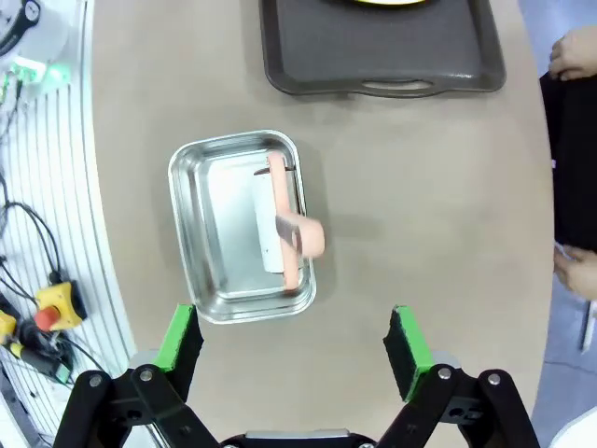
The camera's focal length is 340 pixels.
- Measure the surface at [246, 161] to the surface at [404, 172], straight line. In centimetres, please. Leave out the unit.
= 17.7
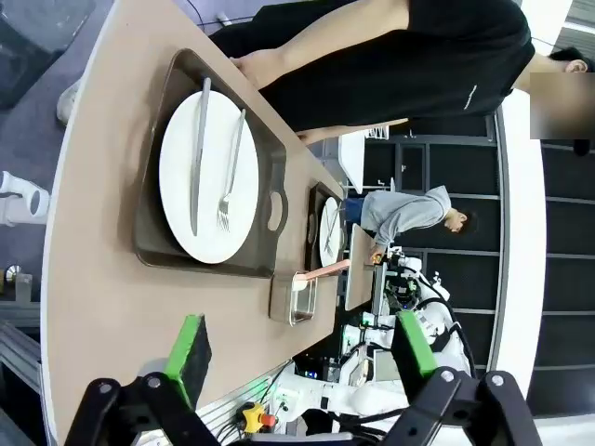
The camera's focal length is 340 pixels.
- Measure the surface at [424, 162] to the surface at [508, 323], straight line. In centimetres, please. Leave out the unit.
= 240.1
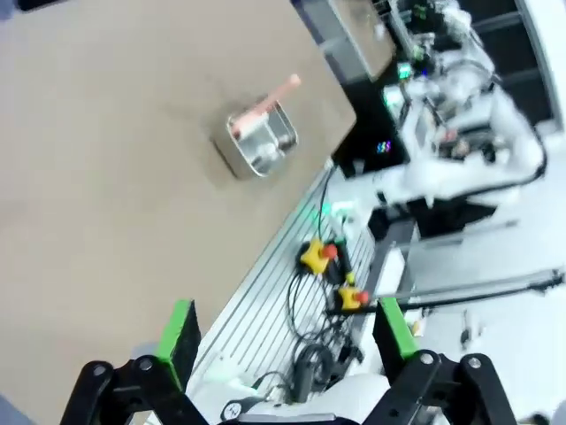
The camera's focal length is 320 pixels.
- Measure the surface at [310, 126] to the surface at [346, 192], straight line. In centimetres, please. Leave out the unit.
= 31.2
